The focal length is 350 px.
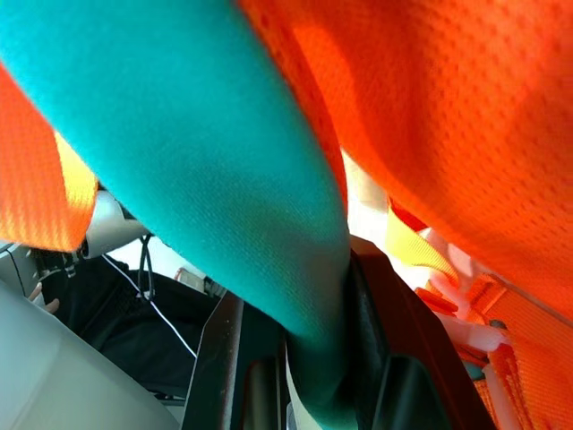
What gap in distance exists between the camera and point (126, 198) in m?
0.054

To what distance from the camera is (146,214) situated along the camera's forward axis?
0.055 m

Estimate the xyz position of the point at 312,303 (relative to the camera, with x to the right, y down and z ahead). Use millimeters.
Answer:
(6, 16, 63)

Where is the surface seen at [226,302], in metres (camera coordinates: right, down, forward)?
(-0.010, 0.016, 0.065)

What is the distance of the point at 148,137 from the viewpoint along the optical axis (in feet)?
0.169

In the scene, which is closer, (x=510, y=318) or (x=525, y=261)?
(x=525, y=261)

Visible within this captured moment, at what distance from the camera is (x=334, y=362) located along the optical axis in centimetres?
6.8

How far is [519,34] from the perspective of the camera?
56mm

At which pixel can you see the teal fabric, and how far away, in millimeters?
(224, 180), 54 millimeters

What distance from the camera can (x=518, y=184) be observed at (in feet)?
0.248

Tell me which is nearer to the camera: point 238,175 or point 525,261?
point 238,175

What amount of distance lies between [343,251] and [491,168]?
0.132 ft

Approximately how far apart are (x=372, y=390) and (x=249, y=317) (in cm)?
2.5

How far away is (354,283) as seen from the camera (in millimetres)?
67

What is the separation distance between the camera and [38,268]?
300mm

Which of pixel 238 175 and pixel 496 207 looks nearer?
pixel 238 175

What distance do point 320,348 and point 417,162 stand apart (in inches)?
2.27
